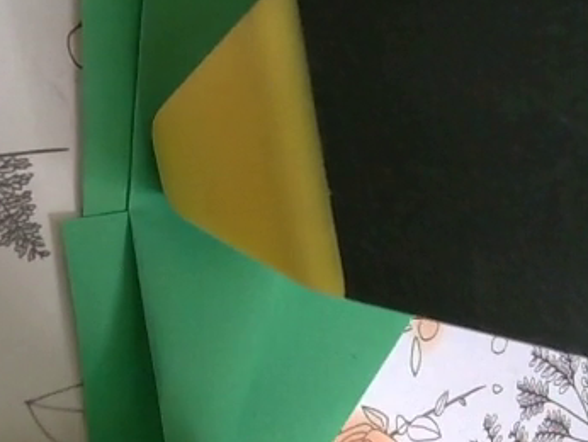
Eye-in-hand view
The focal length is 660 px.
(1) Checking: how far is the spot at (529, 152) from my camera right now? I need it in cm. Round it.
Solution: 6
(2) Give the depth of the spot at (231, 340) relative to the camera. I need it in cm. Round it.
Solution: 12
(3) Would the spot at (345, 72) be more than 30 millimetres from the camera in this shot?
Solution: yes
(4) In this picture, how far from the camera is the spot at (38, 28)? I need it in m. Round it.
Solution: 0.10
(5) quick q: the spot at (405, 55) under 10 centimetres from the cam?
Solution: yes
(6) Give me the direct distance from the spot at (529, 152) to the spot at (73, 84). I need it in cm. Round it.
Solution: 7
